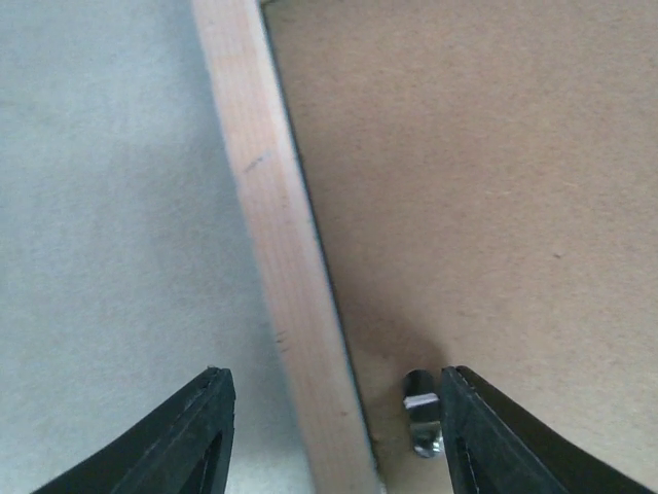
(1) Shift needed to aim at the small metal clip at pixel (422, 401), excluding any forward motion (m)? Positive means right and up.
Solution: [0.021, -0.004]
